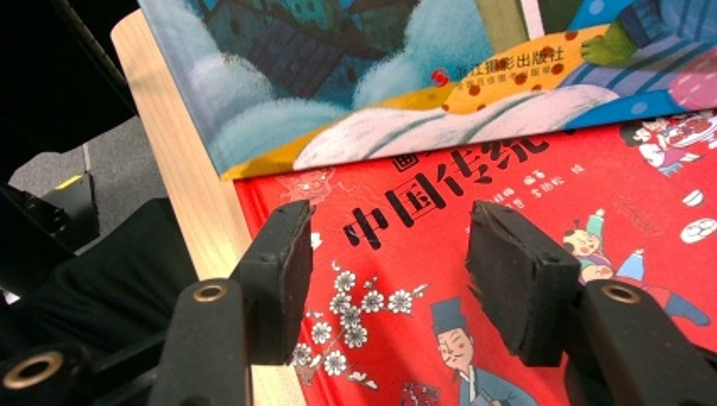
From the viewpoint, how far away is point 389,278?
15.4cm

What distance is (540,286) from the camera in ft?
0.240

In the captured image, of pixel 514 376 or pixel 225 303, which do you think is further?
pixel 514 376

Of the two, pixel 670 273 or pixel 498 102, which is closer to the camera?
pixel 670 273

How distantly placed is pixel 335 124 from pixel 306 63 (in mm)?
29

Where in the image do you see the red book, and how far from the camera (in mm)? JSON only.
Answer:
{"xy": [448, 247], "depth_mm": 151}

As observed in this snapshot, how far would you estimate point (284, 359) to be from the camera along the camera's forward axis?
0.245 ft

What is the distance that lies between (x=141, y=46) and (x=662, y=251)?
385mm

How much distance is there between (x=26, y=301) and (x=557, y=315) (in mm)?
326

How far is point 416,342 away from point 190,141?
0.182 metres

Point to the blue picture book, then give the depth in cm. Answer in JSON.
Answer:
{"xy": [406, 68], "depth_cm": 16.3}

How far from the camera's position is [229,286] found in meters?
0.068

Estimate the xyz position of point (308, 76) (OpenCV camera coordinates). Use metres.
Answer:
(-0.022, -0.057, 0.164)

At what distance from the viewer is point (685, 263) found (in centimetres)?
12.2

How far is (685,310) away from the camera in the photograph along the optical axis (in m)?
0.108

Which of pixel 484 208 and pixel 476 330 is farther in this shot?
pixel 476 330

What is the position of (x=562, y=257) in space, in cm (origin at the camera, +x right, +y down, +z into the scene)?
(4.2, 1.1, 7.4)

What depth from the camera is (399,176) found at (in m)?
0.176

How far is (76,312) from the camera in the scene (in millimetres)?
229
